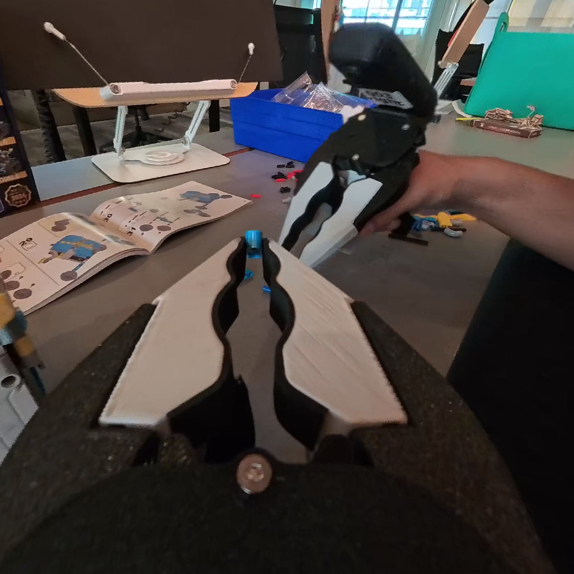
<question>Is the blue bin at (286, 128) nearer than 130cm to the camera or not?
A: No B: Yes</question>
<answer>B</answer>
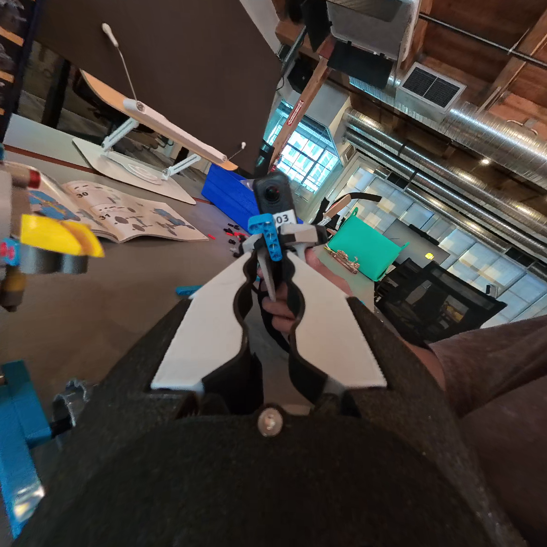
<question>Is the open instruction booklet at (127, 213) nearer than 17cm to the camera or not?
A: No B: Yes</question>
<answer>A</answer>
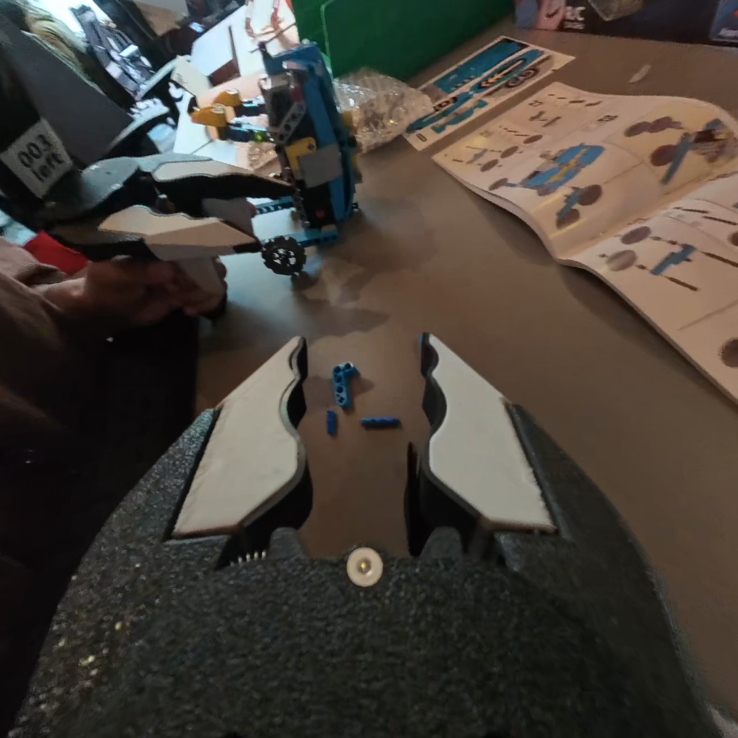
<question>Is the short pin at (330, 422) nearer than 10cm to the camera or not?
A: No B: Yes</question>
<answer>A</answer>
